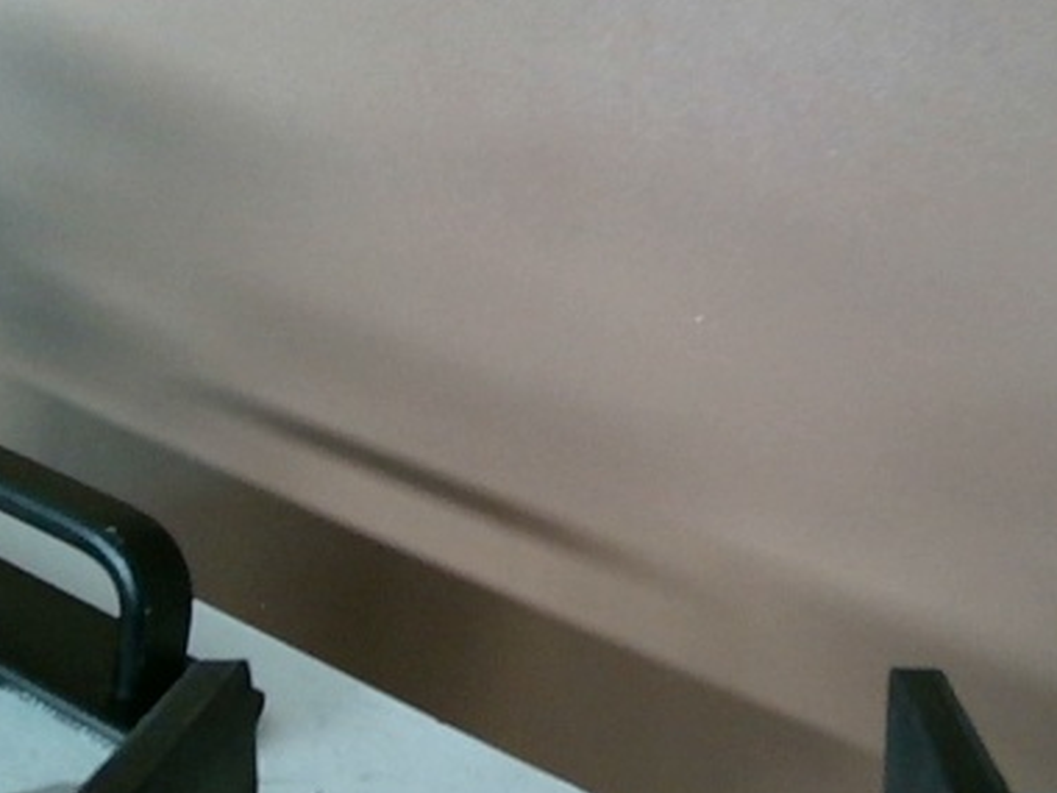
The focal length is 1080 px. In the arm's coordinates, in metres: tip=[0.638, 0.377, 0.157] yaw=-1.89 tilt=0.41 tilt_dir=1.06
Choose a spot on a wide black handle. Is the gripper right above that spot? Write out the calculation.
Wide black handle: pixel (137, 555)
Where the gripper would land: (820, 481)
Error right in the image ≈ -0.090 m
Error up in the image ≈ 0.011 m (measured in the arm's xy plane; from this camera angle, the point appears below the landing spot)
Image right, in the arm's axes = (cos(yaw), sin(yaw)) = (cos(-1.89), sin(-1.89)) = (-0.314, -0.949)
Image up, in the arm's axes = (-sin(yaw), cos(yaw)) = (0.949, -0.314)
Move = error right · image right + error up · image up = -0.090 · (-0.314, -0.949) + 0.011 · (0.949, -0.314) = (0.039, 0.082) m
Goal = tip + move = (0.638, 0.377) + (0.039, 0.082) = (0.677, 0.459) m
Distance to move = √(0.039² + 0.082²) = 0.091 m
Lined up (within 0.02 m)? 0.091 ≥ 0.02, so no
